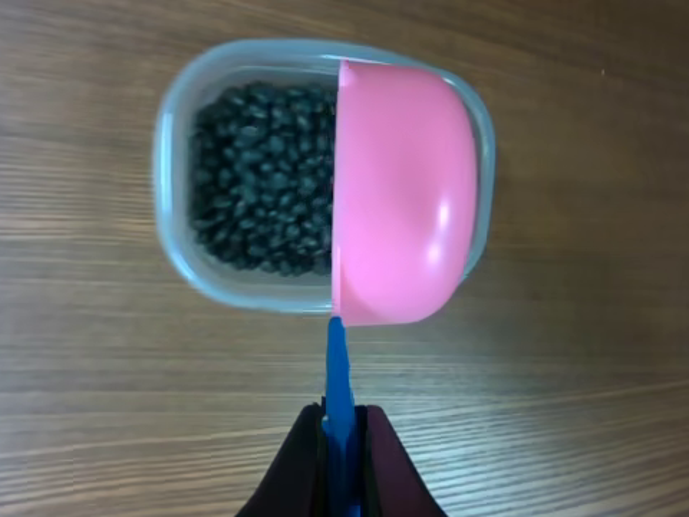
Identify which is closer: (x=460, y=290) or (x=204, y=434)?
(x=204, y=434)

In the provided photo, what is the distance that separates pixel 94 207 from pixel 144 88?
0.227ft

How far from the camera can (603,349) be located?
15.38 inches

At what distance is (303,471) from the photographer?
2.59 inches

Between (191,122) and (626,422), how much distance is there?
0.436 metres

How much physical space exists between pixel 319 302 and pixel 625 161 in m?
0.292

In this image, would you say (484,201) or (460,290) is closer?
(484,201)

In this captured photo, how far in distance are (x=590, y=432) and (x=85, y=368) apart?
0.397 meters

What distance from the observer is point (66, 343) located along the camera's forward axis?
0.254m

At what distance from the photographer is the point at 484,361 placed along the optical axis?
351 mm

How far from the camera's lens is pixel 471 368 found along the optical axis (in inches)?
13.70

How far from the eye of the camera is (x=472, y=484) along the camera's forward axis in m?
0.367

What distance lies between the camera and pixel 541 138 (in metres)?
0.337

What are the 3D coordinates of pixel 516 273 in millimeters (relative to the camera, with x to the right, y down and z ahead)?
(128, 11, 348)

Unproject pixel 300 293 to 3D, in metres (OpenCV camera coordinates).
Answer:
(-0.021, 0.017, 0.222)

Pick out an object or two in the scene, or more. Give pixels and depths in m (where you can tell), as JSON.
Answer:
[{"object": "pink scoop", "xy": [408, 194]}, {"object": "clear tub", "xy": [177, 187]}, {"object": "black beans", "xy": [264, 171], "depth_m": 0.223}]

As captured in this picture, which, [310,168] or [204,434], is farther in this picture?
[204,434]

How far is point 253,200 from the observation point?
0.744ft
